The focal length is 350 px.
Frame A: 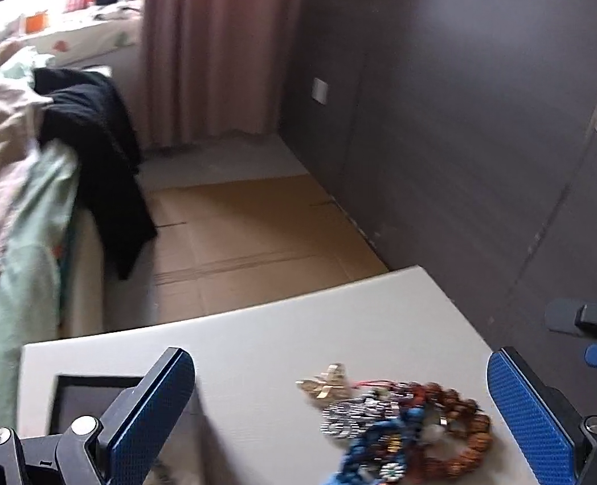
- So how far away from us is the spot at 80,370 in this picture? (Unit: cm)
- 24.3 cm.
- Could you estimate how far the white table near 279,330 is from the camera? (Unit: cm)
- 30.5 cm.
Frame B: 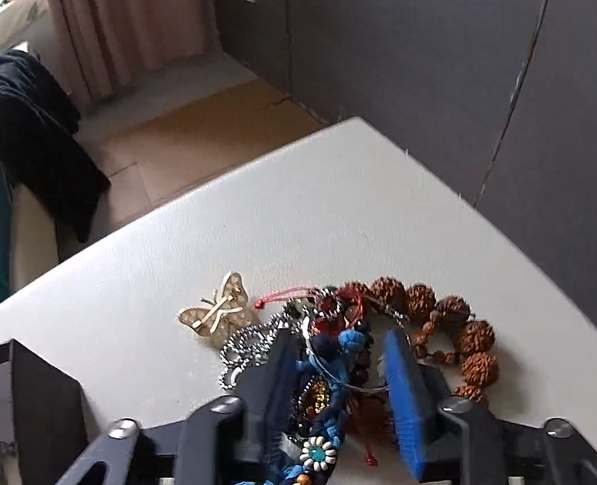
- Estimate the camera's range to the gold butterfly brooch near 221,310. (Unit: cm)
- 17.6 cm.
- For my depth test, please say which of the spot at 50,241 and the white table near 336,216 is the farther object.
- The spot at 50,241.
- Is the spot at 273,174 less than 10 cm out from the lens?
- No.
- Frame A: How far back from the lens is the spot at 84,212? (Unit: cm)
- 68.7 cm.
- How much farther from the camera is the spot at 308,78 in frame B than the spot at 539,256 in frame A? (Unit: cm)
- 41.4 cm.
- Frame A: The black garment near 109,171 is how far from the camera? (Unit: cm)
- 75.4 cm.
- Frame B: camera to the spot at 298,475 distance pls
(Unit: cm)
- 10.8 cm.
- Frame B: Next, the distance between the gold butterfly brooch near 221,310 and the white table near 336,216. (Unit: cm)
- 9.0 cm.
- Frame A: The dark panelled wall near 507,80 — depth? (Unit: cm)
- 53.8 cm.
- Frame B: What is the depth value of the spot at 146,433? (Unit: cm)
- 7.2 cm.
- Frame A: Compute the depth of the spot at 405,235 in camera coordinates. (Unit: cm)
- 93.0 cm.
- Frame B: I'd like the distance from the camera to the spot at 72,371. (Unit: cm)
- 16.3 cm.
